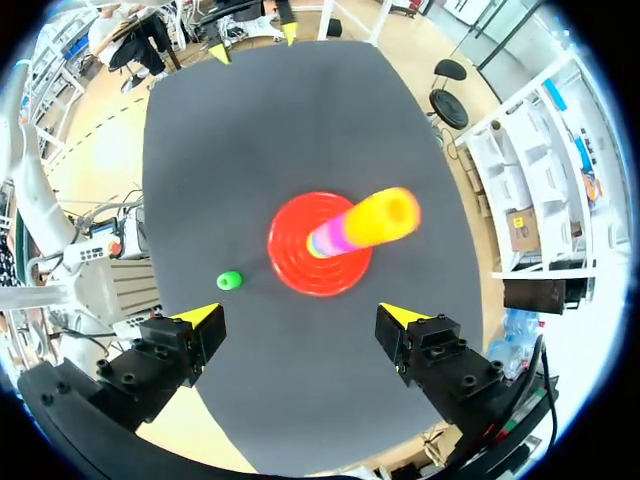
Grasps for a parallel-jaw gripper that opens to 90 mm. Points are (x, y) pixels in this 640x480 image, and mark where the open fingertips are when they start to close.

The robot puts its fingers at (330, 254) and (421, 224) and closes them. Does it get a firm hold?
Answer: Yes

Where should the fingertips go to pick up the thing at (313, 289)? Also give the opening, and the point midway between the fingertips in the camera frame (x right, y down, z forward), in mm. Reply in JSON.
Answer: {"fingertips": [[343, 193], [380, 262]], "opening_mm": 50, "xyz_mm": [35, -4, 132]}

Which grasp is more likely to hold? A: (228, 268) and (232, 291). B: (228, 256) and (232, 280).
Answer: A

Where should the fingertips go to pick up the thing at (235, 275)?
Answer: [[226, 266], [236, 293]]

